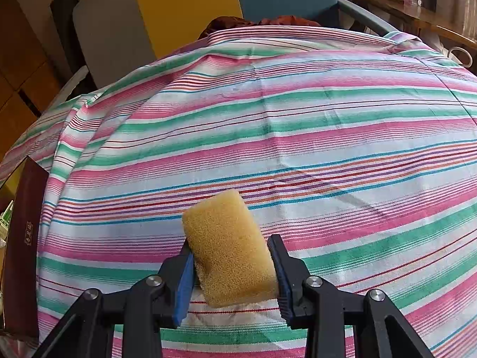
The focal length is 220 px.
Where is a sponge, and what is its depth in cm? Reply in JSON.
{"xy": [234, 266], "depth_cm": 9.3}
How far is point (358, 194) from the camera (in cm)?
16.3
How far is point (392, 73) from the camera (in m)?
0.239
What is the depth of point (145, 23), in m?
0.663
